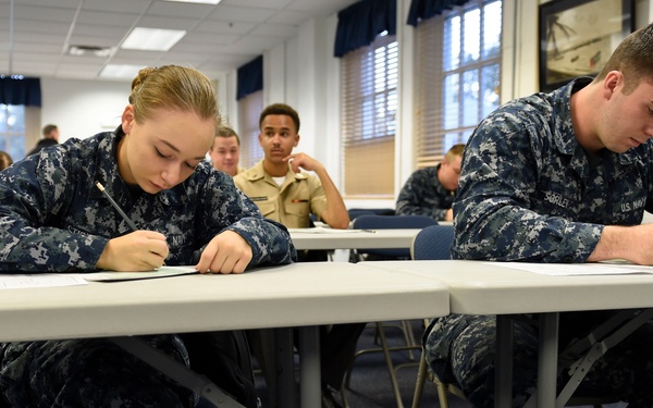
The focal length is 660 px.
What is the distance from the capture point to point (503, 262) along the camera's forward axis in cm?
129

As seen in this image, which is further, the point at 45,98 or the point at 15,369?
the point at 45,98

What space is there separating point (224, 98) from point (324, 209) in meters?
7.59

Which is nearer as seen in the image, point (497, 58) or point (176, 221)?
point (176, 221)

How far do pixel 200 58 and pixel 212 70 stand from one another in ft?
3.23

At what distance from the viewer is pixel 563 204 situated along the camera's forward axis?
1498 mm

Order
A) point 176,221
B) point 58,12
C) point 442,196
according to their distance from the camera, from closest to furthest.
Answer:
point 176,221, point 442,196, point 58,12

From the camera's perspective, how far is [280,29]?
7.62 m

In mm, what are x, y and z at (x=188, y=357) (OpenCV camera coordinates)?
(-258, 287, 1240)

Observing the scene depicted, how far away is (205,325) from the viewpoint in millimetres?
794

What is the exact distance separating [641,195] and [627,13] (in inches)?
94.2

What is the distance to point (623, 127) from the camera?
1424 mm

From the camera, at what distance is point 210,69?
9.93 metres

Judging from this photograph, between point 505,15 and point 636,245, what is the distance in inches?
146

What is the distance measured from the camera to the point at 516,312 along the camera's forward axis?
0.93 m

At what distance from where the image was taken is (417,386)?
1857mm

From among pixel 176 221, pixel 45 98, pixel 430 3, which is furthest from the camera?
pixel 45 98

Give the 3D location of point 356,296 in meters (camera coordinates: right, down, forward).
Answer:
(0.04, 0.12, 0.86)

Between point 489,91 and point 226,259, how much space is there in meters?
4.19

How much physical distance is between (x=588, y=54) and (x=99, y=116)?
879cm

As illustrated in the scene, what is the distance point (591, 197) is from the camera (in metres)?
1.52

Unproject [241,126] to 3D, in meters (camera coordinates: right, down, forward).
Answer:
(-1.34, -1.21, 10.35)

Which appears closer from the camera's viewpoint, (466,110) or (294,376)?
(294,376)
